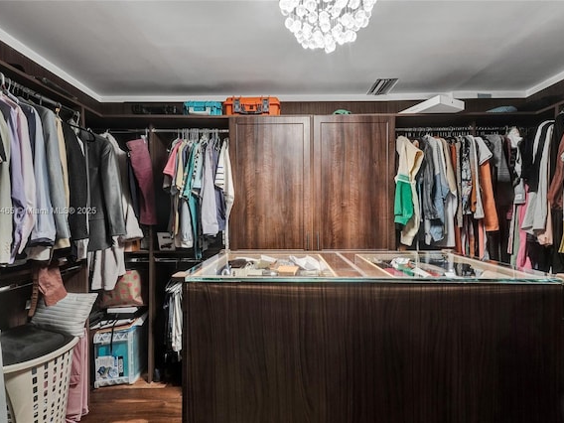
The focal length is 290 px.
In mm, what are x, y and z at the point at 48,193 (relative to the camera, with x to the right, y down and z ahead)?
(-1206, -95, 1530)

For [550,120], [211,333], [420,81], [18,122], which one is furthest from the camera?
[420,81]

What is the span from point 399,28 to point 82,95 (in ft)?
8.19

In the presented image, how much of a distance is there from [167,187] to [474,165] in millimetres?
2341

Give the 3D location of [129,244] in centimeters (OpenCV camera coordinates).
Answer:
(-121, 26, 234)

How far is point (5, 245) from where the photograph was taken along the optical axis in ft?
4.20

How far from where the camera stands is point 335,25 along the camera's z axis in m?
1.33

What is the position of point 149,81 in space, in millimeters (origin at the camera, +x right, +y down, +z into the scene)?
(-1087, -1065, 2418)

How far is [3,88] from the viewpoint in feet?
5.06

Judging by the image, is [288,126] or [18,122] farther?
[288,126]

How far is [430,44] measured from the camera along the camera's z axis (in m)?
1.87

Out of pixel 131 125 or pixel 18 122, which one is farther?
pixel 131 125

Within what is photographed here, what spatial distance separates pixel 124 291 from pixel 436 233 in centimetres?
249

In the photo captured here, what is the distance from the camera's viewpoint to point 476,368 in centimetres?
90

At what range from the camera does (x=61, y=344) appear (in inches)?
63.0

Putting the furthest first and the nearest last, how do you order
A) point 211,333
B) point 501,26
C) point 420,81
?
point 420,81 → point 501,26 → point 211,333

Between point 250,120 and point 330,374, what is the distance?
191cm

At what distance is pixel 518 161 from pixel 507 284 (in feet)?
5.59

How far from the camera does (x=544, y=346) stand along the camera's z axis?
2.95ft

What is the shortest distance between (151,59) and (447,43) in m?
1.99

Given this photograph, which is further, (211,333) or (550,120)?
(550,120)

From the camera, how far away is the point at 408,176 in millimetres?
2202

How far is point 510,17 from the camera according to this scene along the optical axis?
160 cm
